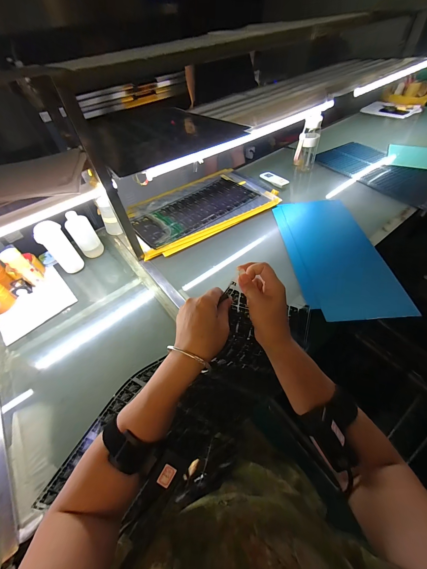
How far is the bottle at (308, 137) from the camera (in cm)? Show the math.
Edges: (317, 112), (303, 170)
Physical span ≈ 28.1 cm
Span in pixels = √((317 − 303)² + (170 − 112)²) = 60 px
Focal length ≈ 230 px
Distance = focal length × physical span / span in pixels = 230 × 28.1 / 60 = 107.7 cm
